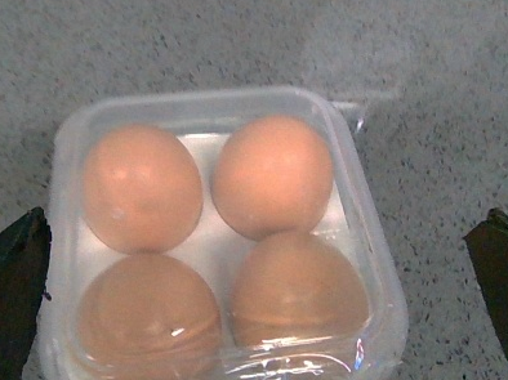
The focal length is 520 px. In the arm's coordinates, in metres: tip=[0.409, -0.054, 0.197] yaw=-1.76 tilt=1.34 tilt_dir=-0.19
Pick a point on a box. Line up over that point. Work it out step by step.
Box: at (301, 379)
Where the gripper would land: (238, 342)
Gap right in the image ≈ 0.018 m
Gap up in the image ≈ -0.006 m
Image right, in the arm's axes = (cos(yaw), sin(yaw)) = (cos(-1.76), sin(-1.76)) = (-0.188, -0.982)
Image up, in the arm's axes = (-sin(yaw), cos(yaw)) = (0.982, -0.188)
Move = gap right · image right + gap up · image up = 0.018 · (-0.188, -0.982) + (-0.006) · (0.982, -0.188) = (-0.009, -0.017) m
Goal = tip + move = (0.409, -0.054) + (-0.009, -0.017) = (0.400, -0.071) m
Distance to move = √((-0.009)² + (-0.017)²) = 0.019 m
Lined up before moving (within 0.02 m)? 0.019 < 0.02, so yes
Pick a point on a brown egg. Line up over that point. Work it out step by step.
Brown egg: at (141, 175)
Where the gripper would land: (238, 342)
Gap right in the image ≈ -0.029 m
Gap up in the image ≈ 0.042 m
Image right, in the arm's axes = (cos(yaw), sin(yaw)) = (cos(-1.76), sin(-1.76)) = (-0.188, -0.982)
Image up, in the arm's axes = (-sin(yaw), cos(yaw)) = (0.982, -0.188)
Move = gap right · image right + gap up · image up = -0.029 · (-0.188, -0.982) + 0.042 · (0.982, -0.188) = (0.047, 0.021) m
Goal = tip + move = (0.409, -0.054) + (0.047, 0.021) = (0.456, -0.033) m
Distance to move = √(0.047² + 0.021²) = 0.051 m
Lined up before moving (within 0.02 m)? 0.051 ≥ 0.02, so no
